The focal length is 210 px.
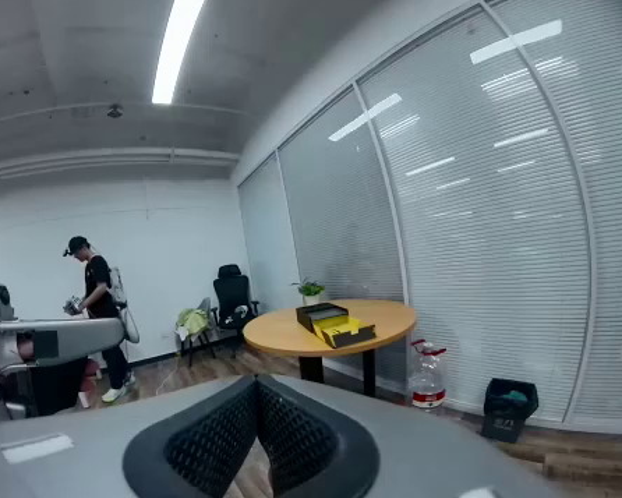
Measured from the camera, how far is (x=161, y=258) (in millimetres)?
2372

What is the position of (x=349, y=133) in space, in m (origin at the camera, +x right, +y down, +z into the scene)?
(0.333, -0.918, 1.627)

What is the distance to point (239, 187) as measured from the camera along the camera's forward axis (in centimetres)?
304.2

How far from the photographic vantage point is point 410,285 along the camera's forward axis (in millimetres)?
1414

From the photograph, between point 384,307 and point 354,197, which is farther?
point 354,197

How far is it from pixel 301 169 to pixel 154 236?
6.966 ft

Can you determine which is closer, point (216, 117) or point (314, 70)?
point (314, 70)

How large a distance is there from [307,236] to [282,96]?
159.3 cm

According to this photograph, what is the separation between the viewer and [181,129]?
2.56 m

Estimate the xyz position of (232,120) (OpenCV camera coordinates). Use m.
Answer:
(-1.103, -1.989, 2.816)

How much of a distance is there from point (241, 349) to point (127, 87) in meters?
3.60

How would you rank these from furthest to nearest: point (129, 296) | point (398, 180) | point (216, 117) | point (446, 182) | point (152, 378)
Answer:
point (216, 117) → point (129, 296) → point (152, 378) → point (398, 180) → point (446, 182)

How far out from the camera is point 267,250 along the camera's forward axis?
2.63 m

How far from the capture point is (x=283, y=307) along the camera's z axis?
8.115ft

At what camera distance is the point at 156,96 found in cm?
141.9

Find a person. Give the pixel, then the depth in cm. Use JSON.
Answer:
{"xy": [99, 310], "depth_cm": 123.7}

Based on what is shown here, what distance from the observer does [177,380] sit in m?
1.68

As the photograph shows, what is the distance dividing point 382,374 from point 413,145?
165.8 centimetres
